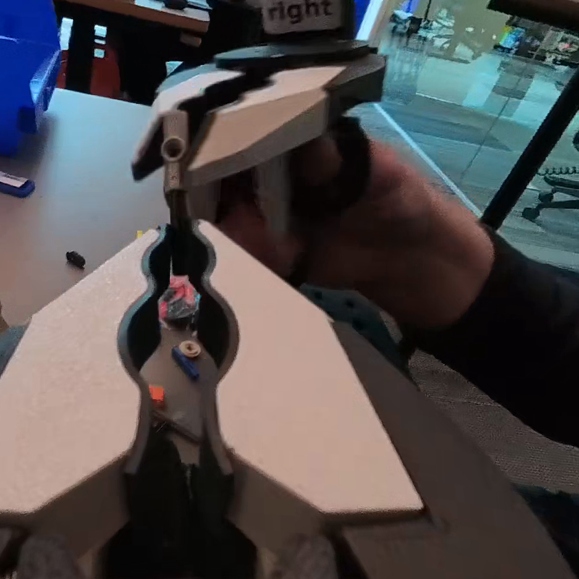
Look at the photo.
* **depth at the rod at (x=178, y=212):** 13.8 centimeters.
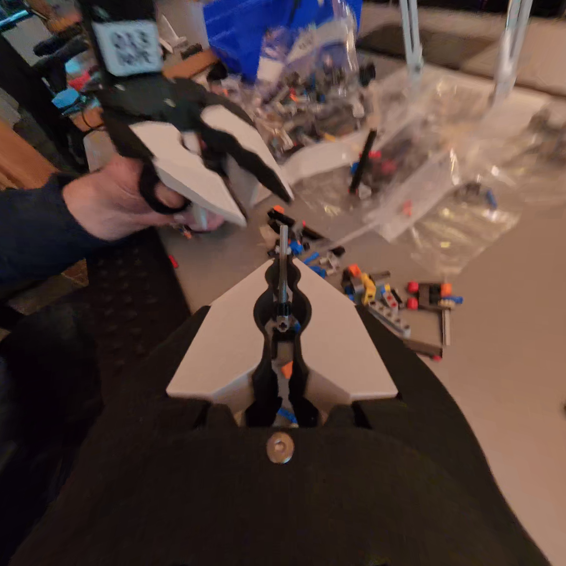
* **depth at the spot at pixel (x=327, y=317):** 9.0 centimeters.
